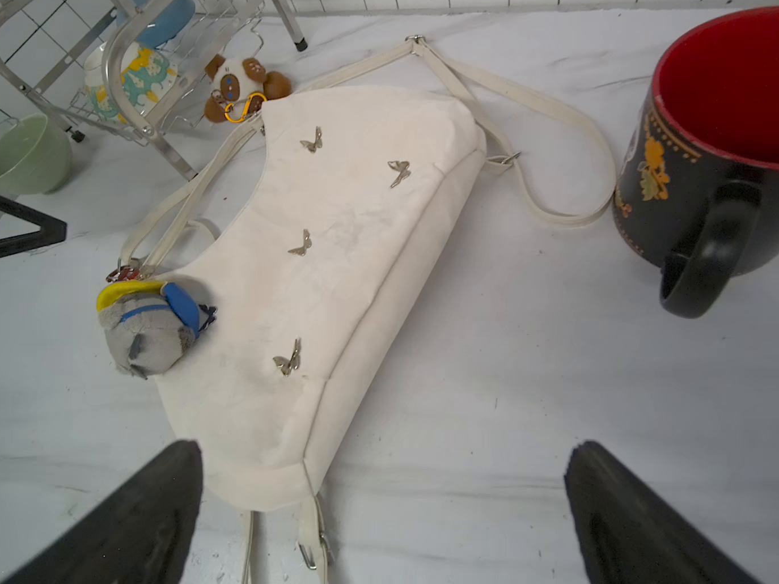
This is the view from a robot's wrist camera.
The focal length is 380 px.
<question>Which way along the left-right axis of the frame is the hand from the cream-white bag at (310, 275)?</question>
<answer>right</answer>
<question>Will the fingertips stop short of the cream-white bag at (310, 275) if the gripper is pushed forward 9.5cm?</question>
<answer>yes</answer>
